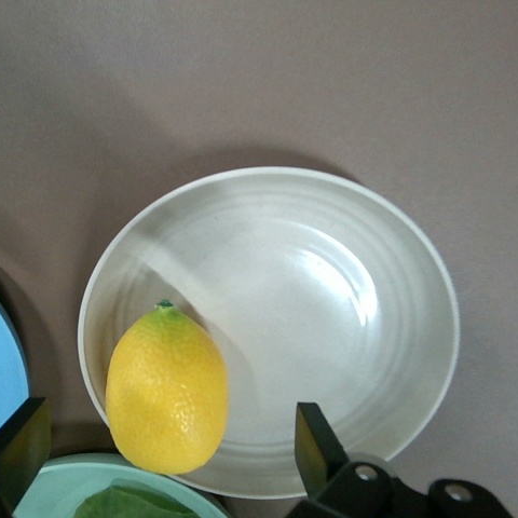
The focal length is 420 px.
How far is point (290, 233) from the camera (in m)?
0.219
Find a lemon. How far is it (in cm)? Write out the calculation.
Position in the image: (166, 390)
Endpoints: (162, 474), (173, 305)
Apparent span = √((173 − 162)² + (474 − 305)²) = 169 px
True span ≈ 8.2 cm
Distance from the camera = focal length × true span ÷ apparent span = 420 × 8.2 ÷ 169 = 20.4 cm
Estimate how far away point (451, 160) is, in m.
0.208
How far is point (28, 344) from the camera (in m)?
0.255
